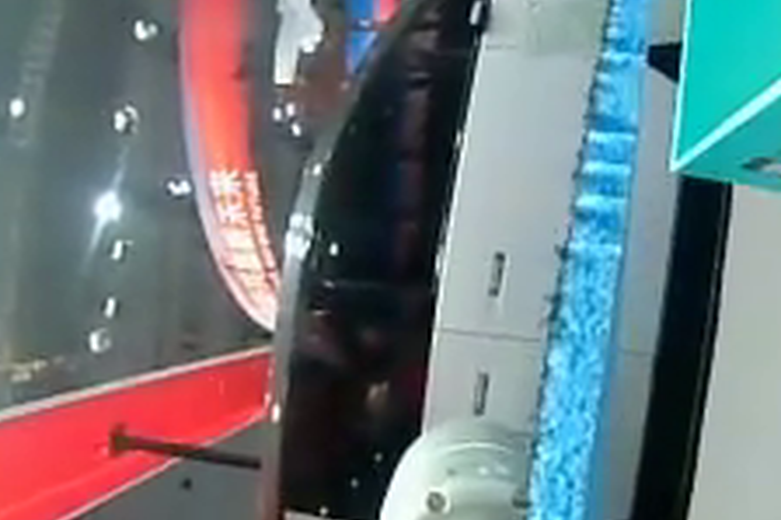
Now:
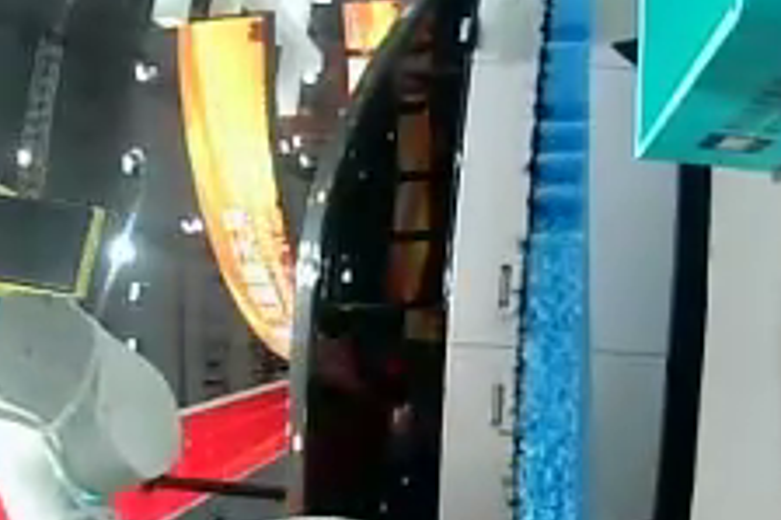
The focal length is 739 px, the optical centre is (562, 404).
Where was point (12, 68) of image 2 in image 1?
[12, 16]
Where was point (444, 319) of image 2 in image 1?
[432, 302]
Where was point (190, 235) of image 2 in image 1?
[176, 197]
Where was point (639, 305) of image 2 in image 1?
[630, 302]
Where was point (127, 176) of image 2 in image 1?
[118, 133]
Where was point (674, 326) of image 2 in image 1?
[663, 325]
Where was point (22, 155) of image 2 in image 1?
[15, 104]
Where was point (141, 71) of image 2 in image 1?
[140, 29]
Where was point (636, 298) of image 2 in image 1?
[627, 295]
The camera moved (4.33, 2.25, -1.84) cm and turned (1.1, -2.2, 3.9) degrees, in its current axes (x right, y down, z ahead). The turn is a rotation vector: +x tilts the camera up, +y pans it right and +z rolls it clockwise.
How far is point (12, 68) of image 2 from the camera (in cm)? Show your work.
Same point in image 1: (12, 16)
Lens distortion: too large to triangulate
Estimated depth ≈ 403.7 cm
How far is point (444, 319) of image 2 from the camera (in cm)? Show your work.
Same point in image 1: (432, 302)
Lens distortion: small
Corrected for the turn = (432, 302) rotated by (-1.1, 2.2, -3.9) degrees = (455, 325)
Parallax in x = 455 - 444 = 11 px
Pixels from centre = 455 - 562 = -107 px
Depth = (focal length * move right - pixels from centre * move ahead) / parallax = (739 * 4.33 - (-107) * (-1.84)) / 11 = (3199.87 - 196.88) / 11 = 3002.99 / 11 = 273.0 cm
